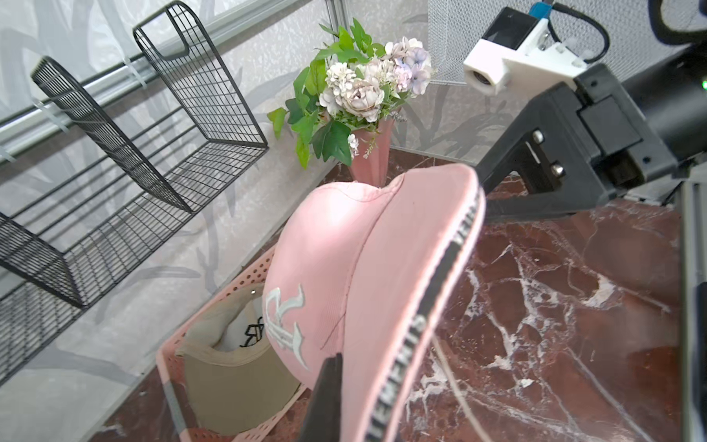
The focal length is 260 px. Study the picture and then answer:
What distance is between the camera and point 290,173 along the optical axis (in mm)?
702

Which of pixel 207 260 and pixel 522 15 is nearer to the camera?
pixel 522 15

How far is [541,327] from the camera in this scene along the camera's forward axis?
0.41 meters

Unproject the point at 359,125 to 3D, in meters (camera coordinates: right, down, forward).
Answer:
(0.009, -0.137, 0.406)

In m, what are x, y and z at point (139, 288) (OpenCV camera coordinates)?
(-0.393, 0.116, 0.477)

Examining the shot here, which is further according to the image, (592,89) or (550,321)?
(550,321)

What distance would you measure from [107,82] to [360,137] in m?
0.35

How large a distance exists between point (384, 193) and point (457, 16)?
571mm

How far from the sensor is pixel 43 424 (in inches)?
16.30

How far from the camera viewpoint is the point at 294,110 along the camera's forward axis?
42.0cm

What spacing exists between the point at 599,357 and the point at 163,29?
30.68 inches

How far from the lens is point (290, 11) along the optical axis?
0.57 meters

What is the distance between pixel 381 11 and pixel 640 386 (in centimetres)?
76.6

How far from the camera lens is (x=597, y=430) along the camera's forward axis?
1.080 feet

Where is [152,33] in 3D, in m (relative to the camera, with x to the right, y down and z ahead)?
(-0.301, -0.263, 0.390)

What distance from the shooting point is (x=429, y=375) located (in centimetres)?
40.2

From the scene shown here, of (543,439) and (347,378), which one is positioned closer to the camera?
(347,378)

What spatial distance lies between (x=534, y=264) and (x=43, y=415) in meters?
0.85

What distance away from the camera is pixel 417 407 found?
38.0cm

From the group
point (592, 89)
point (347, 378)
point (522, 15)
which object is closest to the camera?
point (347, 378)

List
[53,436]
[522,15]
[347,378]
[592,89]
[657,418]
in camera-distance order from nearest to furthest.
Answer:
1. [347,378]
2. [592,89]
3. [522,15]
4. [657,418]
5. [53,436]

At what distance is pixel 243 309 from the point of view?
45.8cm

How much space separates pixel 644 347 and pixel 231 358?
57.8 cm
